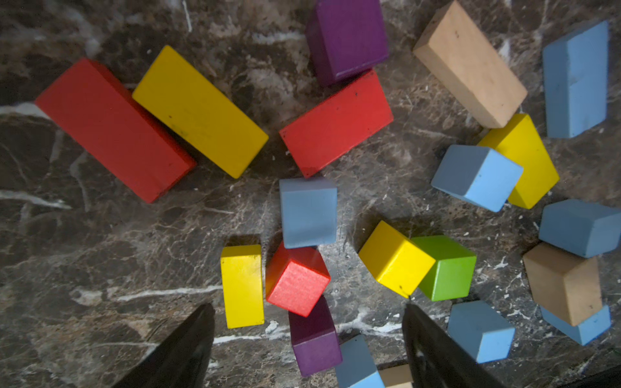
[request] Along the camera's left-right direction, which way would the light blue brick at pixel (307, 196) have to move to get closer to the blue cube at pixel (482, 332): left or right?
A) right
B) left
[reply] A) right
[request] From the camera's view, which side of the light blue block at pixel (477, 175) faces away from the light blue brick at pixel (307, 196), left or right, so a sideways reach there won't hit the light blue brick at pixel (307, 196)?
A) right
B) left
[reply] A) right
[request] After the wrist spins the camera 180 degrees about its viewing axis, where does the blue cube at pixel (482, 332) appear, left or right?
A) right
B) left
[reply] B) left
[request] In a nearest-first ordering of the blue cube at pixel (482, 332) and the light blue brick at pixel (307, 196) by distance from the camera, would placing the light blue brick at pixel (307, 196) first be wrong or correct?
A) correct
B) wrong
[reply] A) correct
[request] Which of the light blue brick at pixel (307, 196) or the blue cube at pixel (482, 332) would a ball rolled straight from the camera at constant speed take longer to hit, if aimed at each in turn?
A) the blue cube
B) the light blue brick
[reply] A) the blue cube
